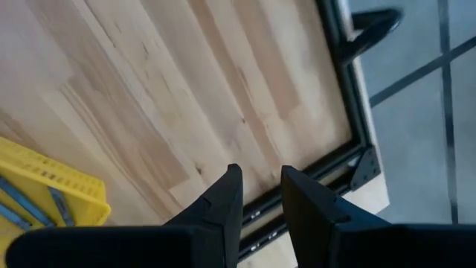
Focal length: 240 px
> gripper pushed 0.39 m where it points... still short of the black frame rail @ (335,160)?
no
> What's the sideways correction so the jaws line up with the black frame rail @ (335,160) in m?
Should be 0.131 m to the right.
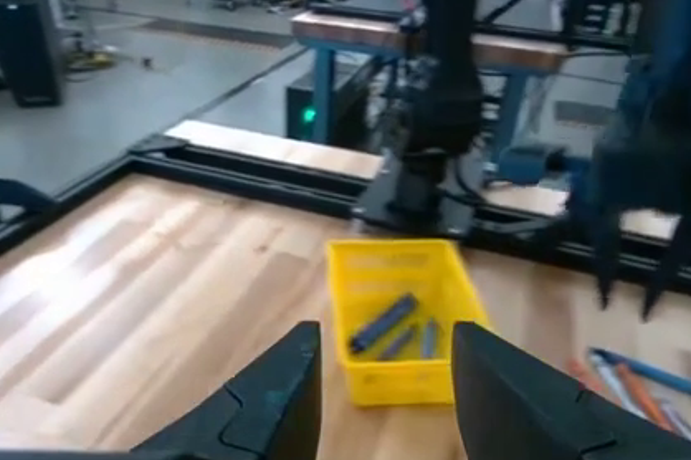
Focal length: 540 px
> gripper pushed 0.25 m where it points... still short of the yellow basket @ (402,320)?
yes
> What's the sideways correction so the jaws line up with the yellow basket @ (402,320) in m?
Should be 0.040 m to the right.
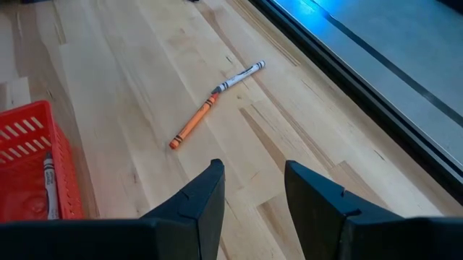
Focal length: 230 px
> gripper pushed 0.3 m where it points... still short of the red basket @ (29,159)?
no
> What's the sideways correction so the jaws line up with the red basket @ (29,159) in m?
Should be 0.228 m to the left.
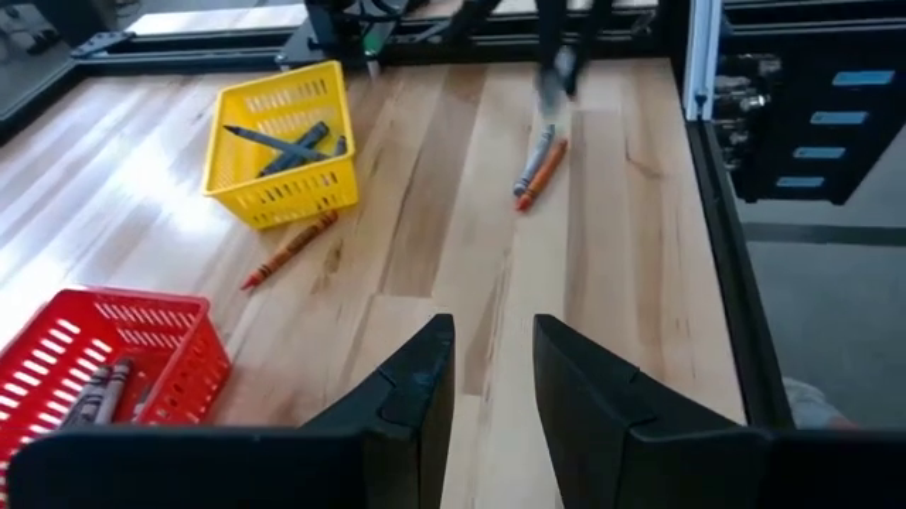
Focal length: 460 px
> gripper pushed 0.5 m where it points... still short of the orange crayon @ (551,168)?
no
> What's the sideways correction so the jaws line up with the orange crayon @ (551,168) in m?
Should be 0.066 m to the right.
